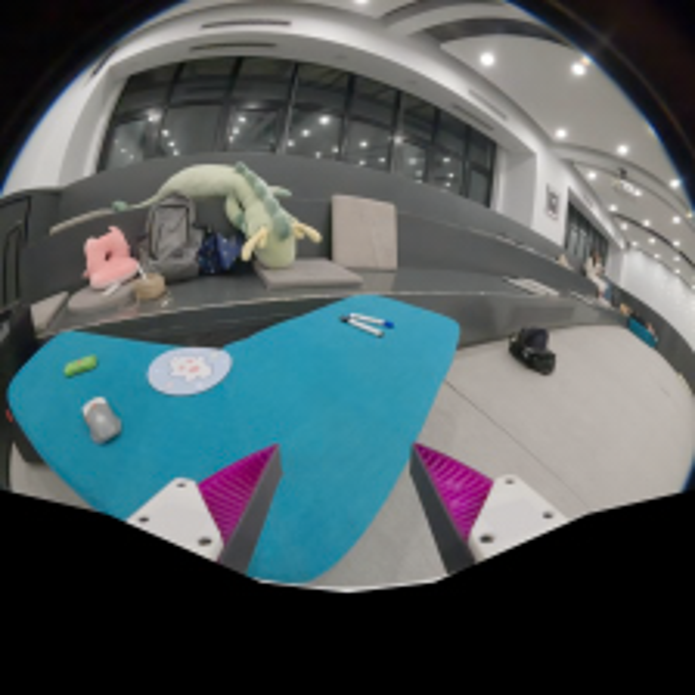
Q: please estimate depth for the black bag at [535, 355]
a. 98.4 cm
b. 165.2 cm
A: b
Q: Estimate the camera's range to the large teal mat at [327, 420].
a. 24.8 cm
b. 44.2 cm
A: b
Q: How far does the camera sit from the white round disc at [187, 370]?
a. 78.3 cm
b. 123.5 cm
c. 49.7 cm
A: c
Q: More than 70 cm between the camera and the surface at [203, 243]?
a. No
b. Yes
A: b
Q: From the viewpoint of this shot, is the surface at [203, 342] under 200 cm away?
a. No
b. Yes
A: b
